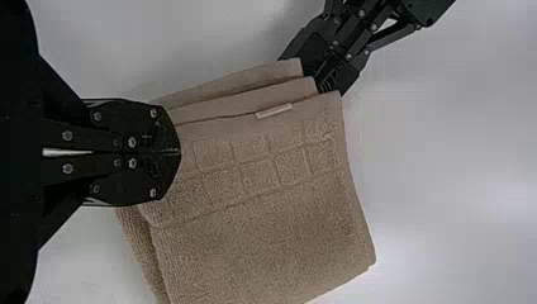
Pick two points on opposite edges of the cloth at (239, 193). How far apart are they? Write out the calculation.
Physical size ≈ 19.4 cm
Opposite edges: (119, 220), (349, 170)
Size in pixels = √((349 - 119)² + (220 - 170)²) = 235 px
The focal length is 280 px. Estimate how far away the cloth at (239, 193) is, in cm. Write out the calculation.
Depth = focal length · physical size / size in pixels = 280 · 19.4 / 235 = 23.1 cm
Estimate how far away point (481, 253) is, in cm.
37.8
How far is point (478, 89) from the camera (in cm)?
34.5
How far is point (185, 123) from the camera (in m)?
0.20
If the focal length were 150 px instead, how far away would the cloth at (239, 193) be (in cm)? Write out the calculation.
Depth = focal length · physical size / size in pixels = 150 · 19.4 / 235 = 12.4 cm
